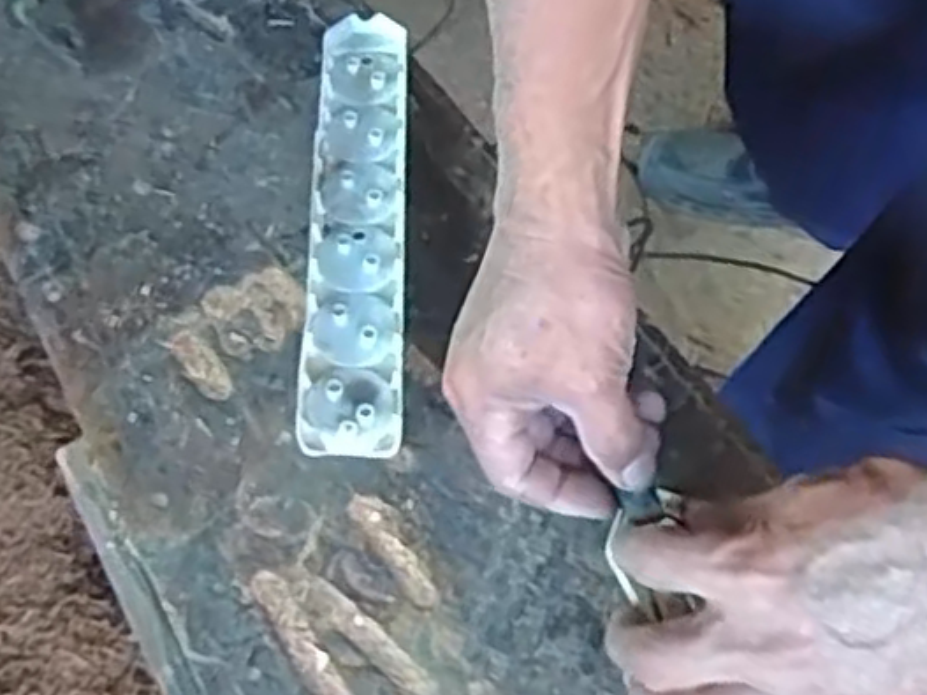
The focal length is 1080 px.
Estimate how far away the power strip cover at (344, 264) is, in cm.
55.3
